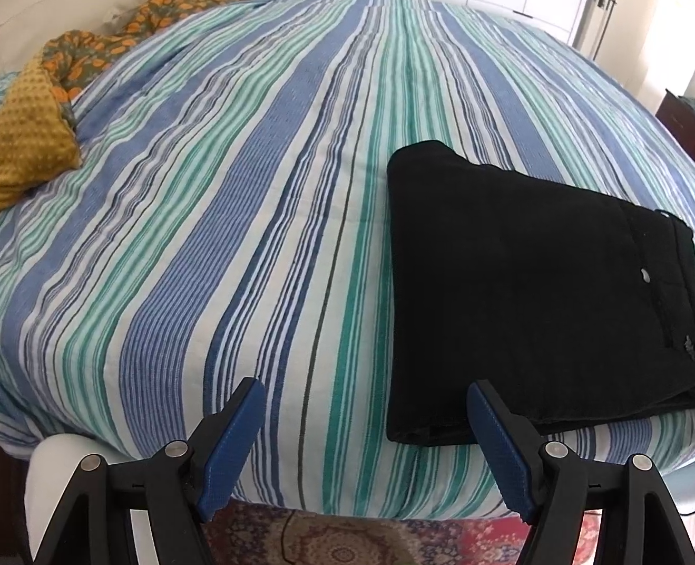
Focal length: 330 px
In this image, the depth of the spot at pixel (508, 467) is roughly 6.9 cm.
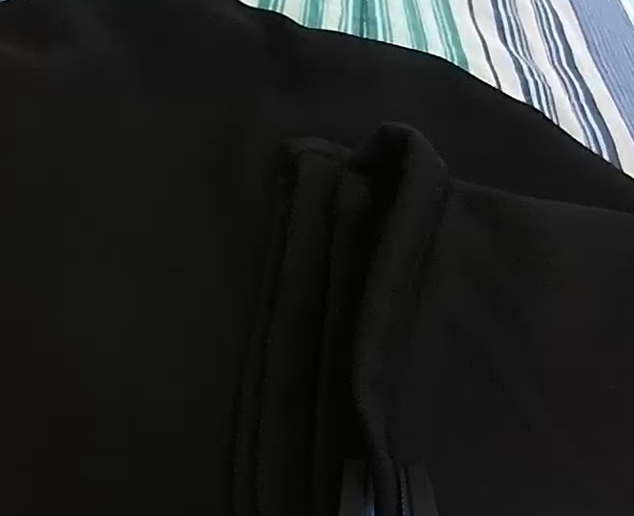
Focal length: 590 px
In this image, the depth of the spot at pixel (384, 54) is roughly 19.1 cm.
